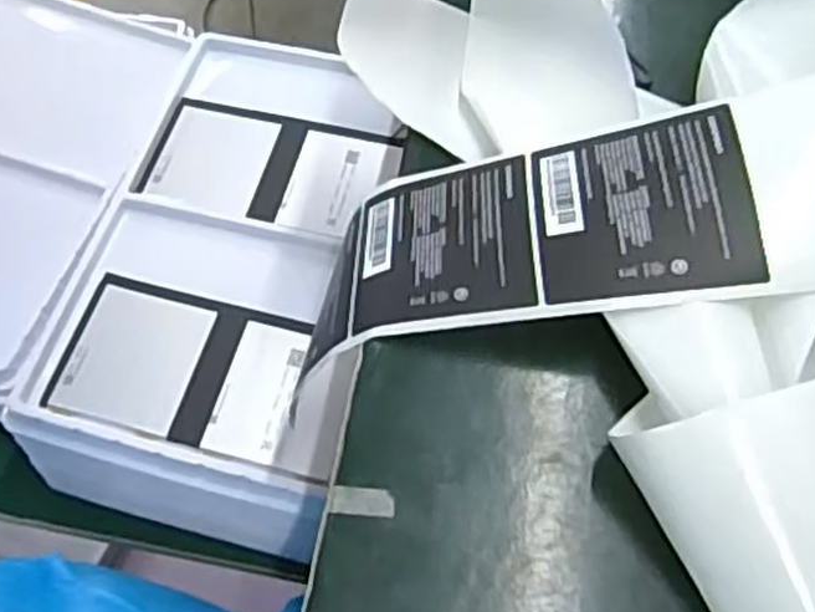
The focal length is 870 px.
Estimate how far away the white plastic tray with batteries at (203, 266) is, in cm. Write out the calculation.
Endpoints: (283, 45), (152, 523)
True span ≈ 32.9 cm
Span in the image = √((283 − 152)² + (523 − 45)²) = 496 px
Distance from the camera = focal length × true span / span in the image = 870 × 32.9 / 496 = 57.7 cm
